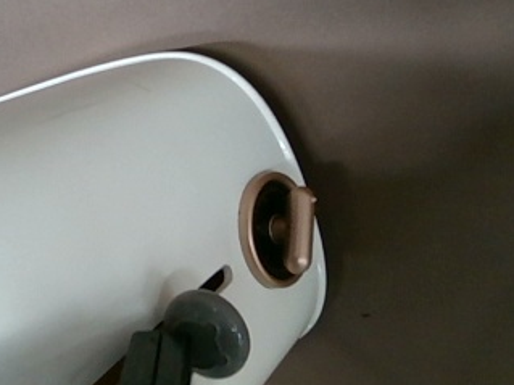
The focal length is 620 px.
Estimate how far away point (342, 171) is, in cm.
24.1
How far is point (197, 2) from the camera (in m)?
0.25
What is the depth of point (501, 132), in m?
0.20
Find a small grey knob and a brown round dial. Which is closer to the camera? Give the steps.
Small grey knob: pixel (207, 332), depth ≈ 15.3 cm
Brown round dial: pixel (274, 229), depth ≈ 20.9 cm
Depths: 15.3 < 20.9
Closer to the camera: small grey knob
